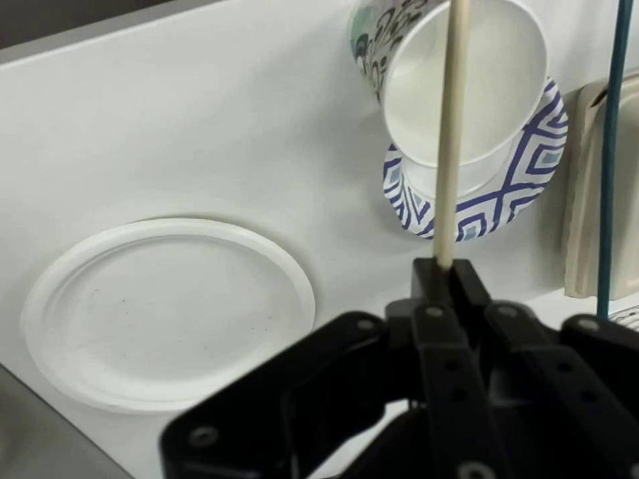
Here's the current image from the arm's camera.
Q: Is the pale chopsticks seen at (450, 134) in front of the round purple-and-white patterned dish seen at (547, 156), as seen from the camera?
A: yes
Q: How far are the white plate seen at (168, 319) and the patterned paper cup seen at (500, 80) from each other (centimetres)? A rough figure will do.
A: My estimate is 32cm.
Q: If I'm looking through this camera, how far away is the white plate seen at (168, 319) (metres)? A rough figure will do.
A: Around 0.42m.
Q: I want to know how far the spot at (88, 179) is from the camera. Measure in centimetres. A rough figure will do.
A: It's 34cm away.
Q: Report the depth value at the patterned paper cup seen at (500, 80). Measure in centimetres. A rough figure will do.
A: Around 26cm.
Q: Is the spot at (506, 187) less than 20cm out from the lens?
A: no
